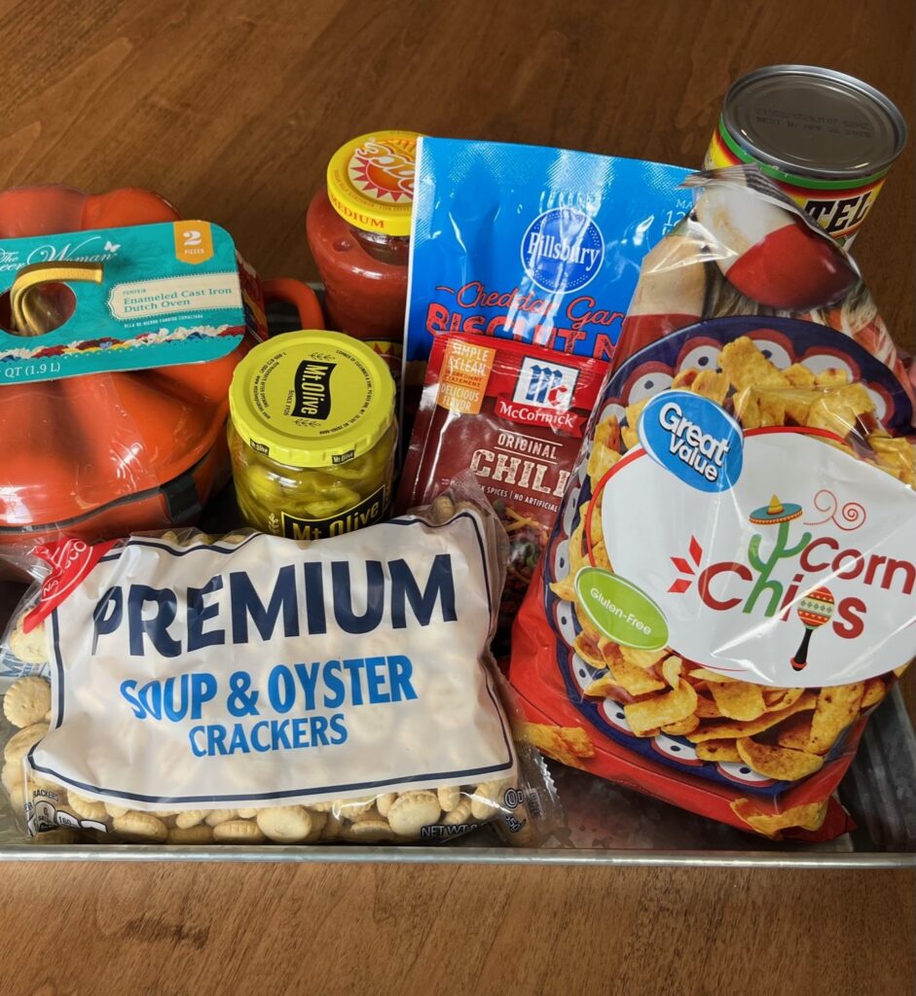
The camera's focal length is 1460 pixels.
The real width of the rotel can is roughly 0.07 m.
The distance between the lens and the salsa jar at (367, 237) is 0.61 m.
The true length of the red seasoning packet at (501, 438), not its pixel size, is 0.13 m.
